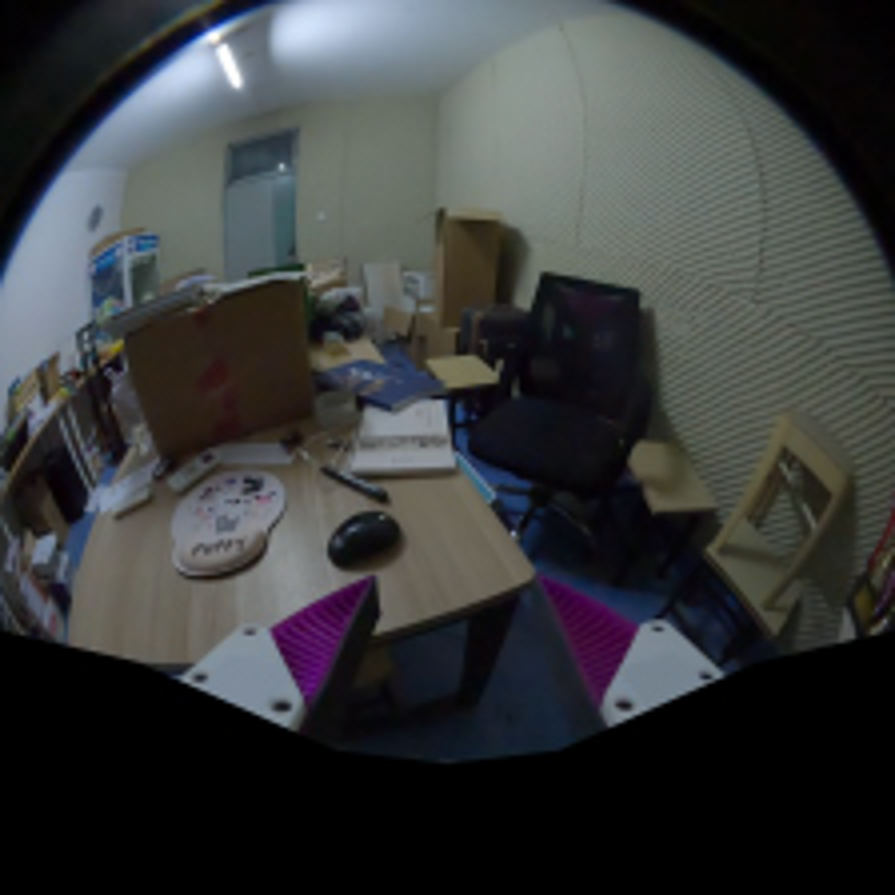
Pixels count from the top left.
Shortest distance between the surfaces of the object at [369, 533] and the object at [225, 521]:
102 millimeters
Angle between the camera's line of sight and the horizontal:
34 degrees
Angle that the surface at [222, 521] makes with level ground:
2 degrees
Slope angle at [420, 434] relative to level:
1 degree
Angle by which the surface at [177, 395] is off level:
88 degrees
